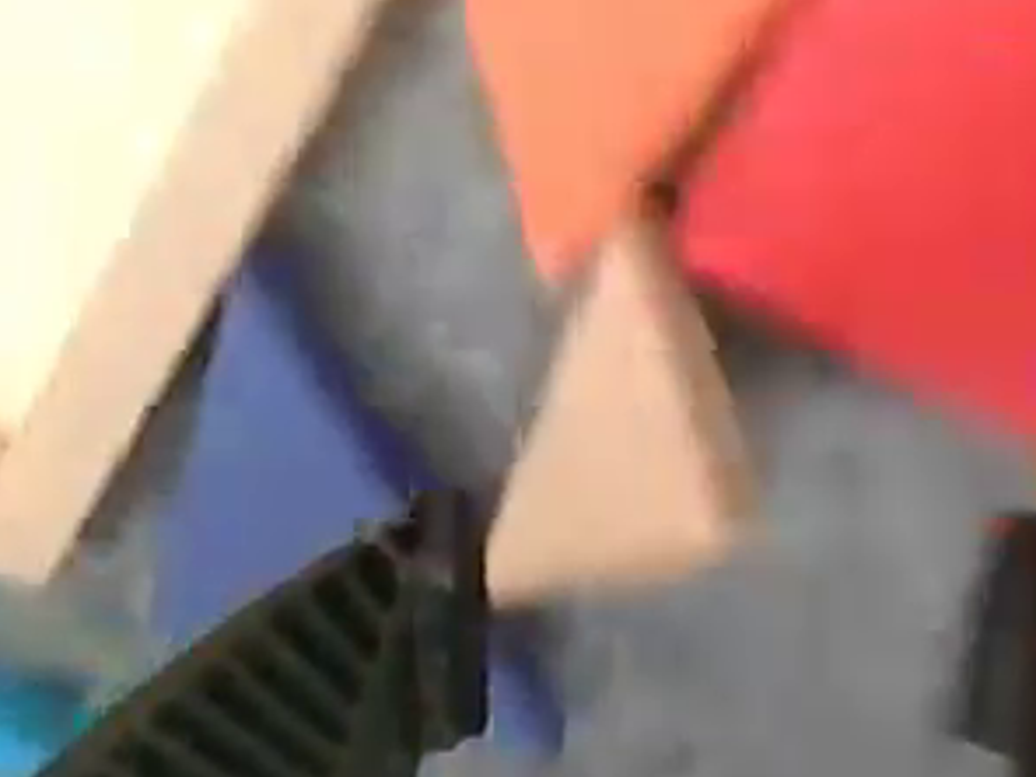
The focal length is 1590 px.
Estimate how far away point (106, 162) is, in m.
0.156
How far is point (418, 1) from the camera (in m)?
0.149
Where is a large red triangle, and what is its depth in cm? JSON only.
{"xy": [1016, 155], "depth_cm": 14.1}
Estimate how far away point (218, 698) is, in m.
0.103
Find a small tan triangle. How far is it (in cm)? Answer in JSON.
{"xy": [621, 439], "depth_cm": 15.5}
